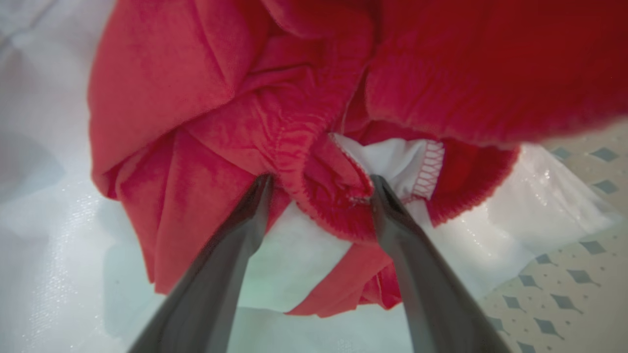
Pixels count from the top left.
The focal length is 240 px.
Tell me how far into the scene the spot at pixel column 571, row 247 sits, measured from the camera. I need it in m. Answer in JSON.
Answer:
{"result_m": 0.103}
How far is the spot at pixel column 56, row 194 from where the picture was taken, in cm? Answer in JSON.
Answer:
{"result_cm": 9.4}
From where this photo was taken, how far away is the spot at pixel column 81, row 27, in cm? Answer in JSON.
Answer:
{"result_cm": 7.1}
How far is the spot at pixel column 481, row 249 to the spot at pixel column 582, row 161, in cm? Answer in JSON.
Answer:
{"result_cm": 6.0}
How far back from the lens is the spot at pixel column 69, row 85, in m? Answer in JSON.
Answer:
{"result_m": 0.079}
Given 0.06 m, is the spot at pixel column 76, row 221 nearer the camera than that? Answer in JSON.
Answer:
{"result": false}
